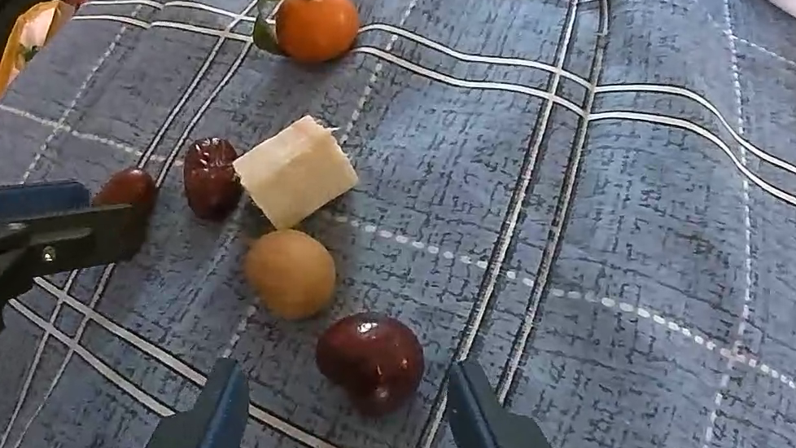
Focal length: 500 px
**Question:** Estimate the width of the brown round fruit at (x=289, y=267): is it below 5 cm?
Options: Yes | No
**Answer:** Yes

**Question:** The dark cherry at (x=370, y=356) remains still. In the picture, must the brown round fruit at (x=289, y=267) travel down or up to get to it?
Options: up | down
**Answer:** down

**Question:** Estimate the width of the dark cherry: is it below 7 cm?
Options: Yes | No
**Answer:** Yes

